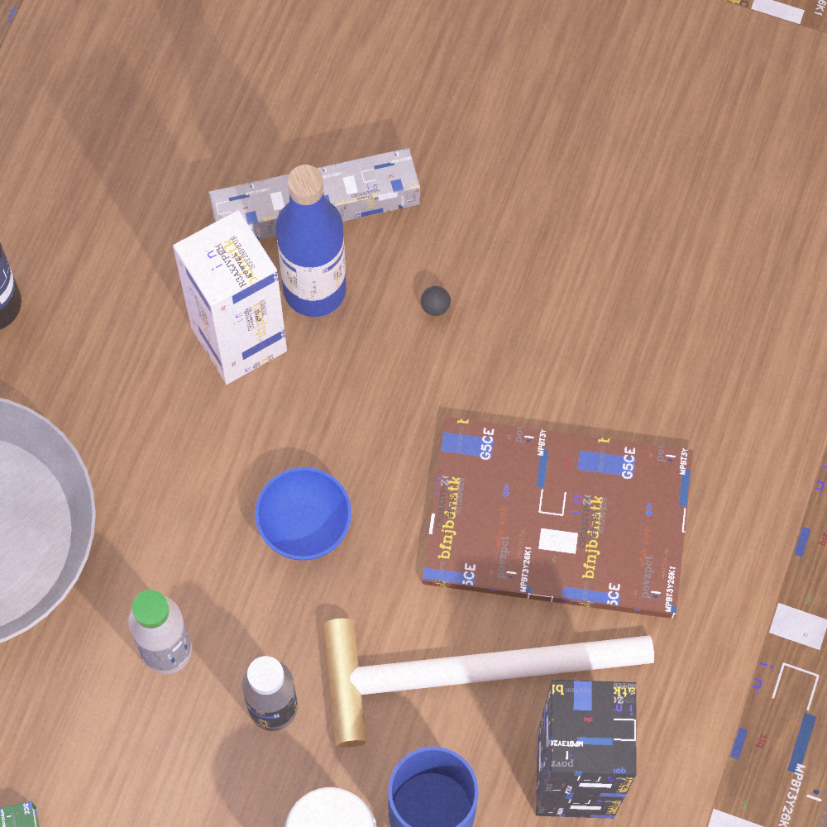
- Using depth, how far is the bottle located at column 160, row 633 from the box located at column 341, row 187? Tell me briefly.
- Close to 48 cm.
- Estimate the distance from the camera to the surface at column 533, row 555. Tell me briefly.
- Maybe 204 cm.
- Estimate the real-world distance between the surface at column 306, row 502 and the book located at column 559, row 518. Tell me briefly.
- Just about 23 cm.
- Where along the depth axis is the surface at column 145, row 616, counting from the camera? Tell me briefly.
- I'd estimate 189 cm.
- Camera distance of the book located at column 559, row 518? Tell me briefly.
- Maybe 205 cm.
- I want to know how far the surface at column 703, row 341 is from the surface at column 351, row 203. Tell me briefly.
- Looks like 36 cm.
